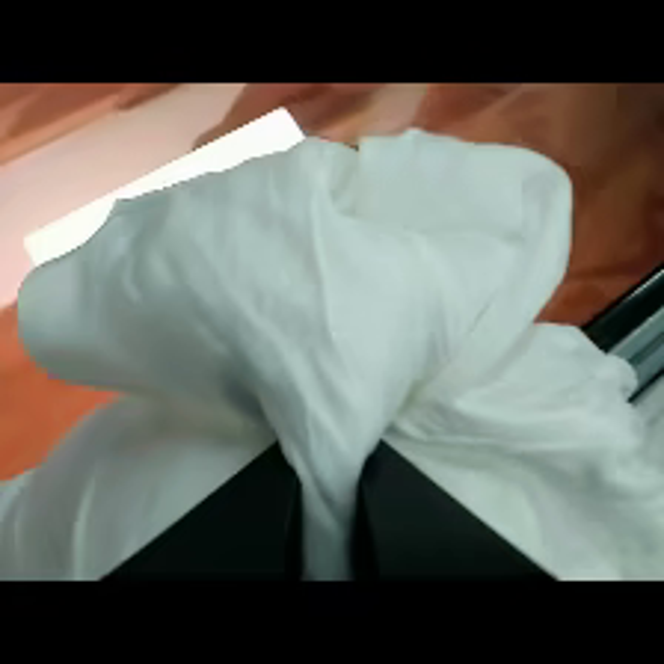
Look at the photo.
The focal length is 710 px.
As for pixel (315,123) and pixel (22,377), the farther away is pixel (315,123).
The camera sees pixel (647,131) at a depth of 59.3 cm.
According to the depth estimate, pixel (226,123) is 51.0 cm from the camera.
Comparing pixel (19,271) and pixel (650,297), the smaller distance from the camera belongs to pixel (19,271).
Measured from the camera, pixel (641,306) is 56.4 cm away.
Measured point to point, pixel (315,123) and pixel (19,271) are 23.4 cm apart.
